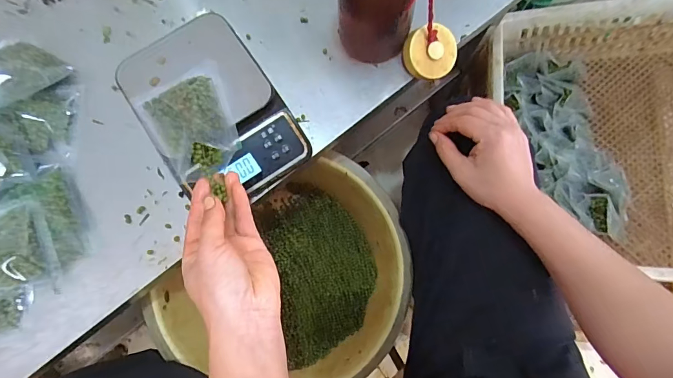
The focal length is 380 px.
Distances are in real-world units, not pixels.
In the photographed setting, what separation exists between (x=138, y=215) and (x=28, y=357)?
0.642 feet

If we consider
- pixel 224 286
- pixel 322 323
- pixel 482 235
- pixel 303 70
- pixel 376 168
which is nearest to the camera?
pixel 224 286

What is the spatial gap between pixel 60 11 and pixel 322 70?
375 mm

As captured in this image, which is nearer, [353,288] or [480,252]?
[480,252]

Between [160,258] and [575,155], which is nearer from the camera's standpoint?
[160,258]

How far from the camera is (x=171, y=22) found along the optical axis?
523 mm

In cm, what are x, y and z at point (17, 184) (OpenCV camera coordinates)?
(-36.9, -0.5, 44.4)

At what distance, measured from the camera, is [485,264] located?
0.43m

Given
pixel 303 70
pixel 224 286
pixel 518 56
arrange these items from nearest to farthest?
1. pixel 224 286
2. pixel 303 70
3. pixel 518 56

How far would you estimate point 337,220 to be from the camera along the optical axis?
26.39 inches

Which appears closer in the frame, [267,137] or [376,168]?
[267,137]

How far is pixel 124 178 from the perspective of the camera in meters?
0.48

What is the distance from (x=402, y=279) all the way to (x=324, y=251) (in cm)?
14.4

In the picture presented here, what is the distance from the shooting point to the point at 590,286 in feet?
1.21

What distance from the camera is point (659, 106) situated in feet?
2.30

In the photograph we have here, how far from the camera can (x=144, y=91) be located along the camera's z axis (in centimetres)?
44.2

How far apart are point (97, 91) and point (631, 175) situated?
0.87 metres

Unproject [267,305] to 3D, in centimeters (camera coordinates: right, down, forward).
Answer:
(-5.8, 9.8, 32.3)

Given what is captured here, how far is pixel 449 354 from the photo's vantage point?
0.44m

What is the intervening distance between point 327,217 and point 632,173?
55.8 cm

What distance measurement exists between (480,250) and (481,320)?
77 mm

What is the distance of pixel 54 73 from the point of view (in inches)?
19.22

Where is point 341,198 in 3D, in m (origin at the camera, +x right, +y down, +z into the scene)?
(0.010, 0.018, 0.678)
